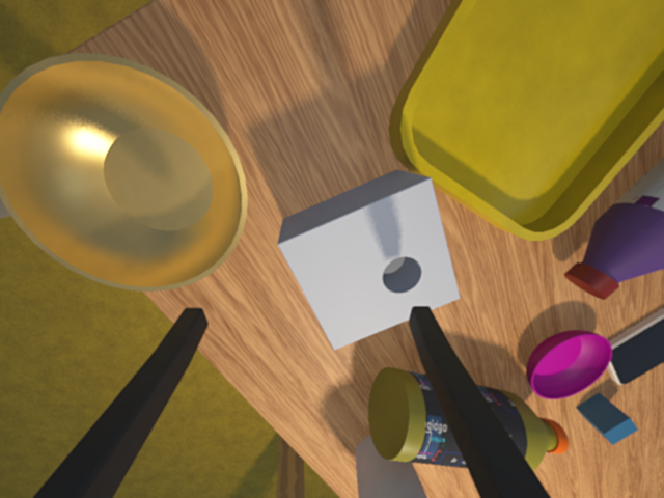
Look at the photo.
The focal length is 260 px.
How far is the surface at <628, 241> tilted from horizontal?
65 deg
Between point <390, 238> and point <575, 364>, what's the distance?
28.9 cm
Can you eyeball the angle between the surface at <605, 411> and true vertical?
0 deg
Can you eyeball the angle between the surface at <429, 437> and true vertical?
65 deg
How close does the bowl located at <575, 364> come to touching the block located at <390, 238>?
14.8 cm
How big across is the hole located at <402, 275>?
2.4 cm
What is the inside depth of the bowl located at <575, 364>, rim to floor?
1.7 cm
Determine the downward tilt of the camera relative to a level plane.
68 deg
